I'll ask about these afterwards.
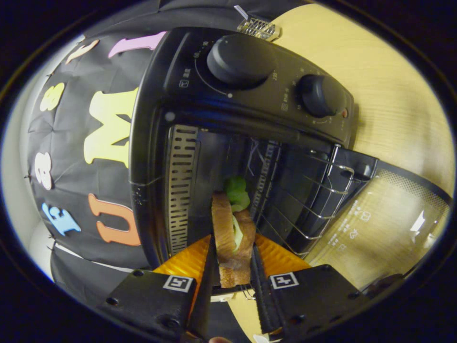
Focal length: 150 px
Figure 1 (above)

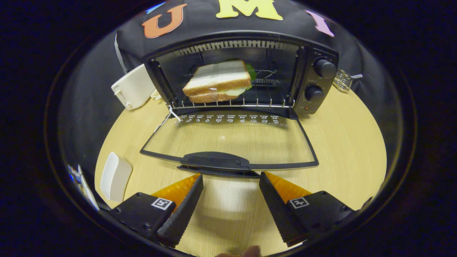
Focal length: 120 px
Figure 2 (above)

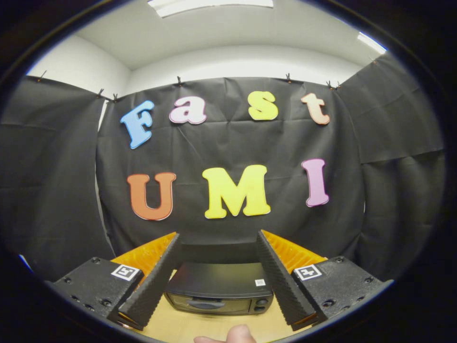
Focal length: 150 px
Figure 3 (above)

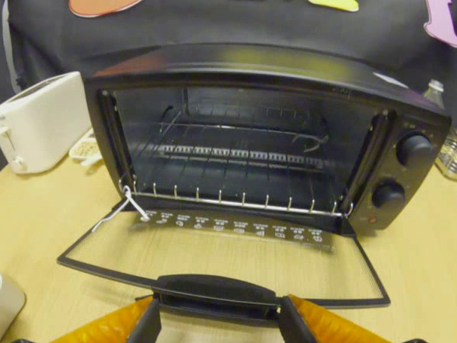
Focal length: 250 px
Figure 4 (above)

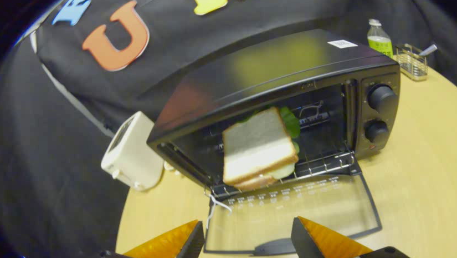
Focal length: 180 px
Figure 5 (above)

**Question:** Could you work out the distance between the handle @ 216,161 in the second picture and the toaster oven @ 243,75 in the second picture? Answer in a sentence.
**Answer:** Taking depth into account, the handle @ 216,161 in the second picture and the toaster oven @ 243,75 in the second picture are 14.8 cm apart.

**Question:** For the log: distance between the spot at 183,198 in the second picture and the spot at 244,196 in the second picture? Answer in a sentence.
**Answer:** The actual distance between the spot at 183,198 in the second picture and the spot at 244,196 in the second picture is close to 9.3 cm.

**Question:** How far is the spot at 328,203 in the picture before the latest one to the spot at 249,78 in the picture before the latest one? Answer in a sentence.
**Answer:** The estimated distance from the spot at 249,78 in the picture before the latest one to the spot at 328,203 in the picture before the latest one is 17.1 cm.

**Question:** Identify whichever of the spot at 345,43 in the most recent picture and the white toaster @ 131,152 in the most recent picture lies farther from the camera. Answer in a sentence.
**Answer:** Out of the spot at 345,43 in the most recent picture and the white toaster @ 131,152 in the most recent picture, the one further from the camera is the white toaster @ 131,152 in the most recent picture.

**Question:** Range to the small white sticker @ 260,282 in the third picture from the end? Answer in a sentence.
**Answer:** From the lens, the small white sticker @ 260,282 in the third picture from the end is about 36.1 cm away.

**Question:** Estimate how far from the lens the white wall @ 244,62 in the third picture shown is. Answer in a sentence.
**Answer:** The scene depth at the white wall @ 244,62 in the third picture shown is 109.3 cm.

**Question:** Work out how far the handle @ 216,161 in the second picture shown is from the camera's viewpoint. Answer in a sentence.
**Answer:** Relative to the camera, the handle @ 216,161 in the second picture shown sits at a depth of 13.9 cm.

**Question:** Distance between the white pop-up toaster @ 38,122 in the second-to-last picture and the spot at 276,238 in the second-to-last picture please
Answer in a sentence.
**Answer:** Going straight from the white pop-up toaster @ 38,122 in the second-to-last picture to the spot at 276,238 in the second-to-last picture covers 39.7 cm.

